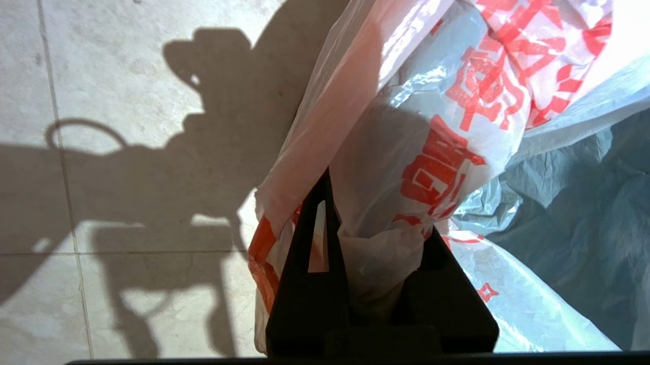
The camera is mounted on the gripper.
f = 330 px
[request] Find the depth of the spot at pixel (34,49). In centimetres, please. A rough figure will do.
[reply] about 29 centimetres
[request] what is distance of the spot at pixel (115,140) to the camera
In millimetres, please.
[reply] about 325 millimetres
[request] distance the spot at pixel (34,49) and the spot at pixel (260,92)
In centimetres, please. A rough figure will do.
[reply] about 20 centimetres
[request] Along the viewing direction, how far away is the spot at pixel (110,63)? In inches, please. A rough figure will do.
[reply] about 12 inches
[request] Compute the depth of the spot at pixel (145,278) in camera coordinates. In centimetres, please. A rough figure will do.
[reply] about 37 centimetres
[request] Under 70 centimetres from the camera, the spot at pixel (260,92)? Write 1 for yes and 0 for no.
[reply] 1
